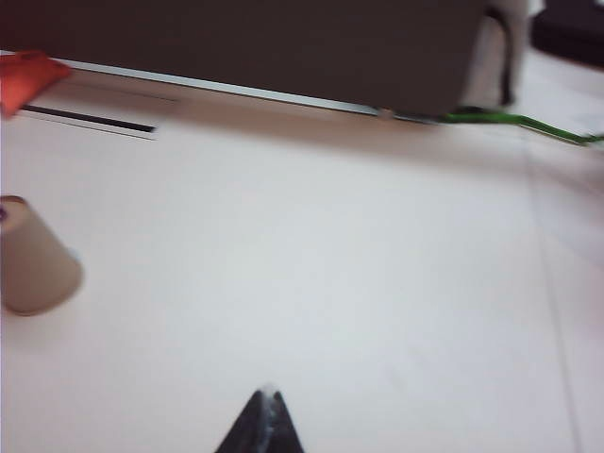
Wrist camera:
Operator: gripper has to go left to reach the paper cup at (41, 273)?
Robot: yes
Operator: Determine if the end effector, advanced 10 cm along its pointing direction, would still be short of the paper cup at (41, 273).
Robot: yes
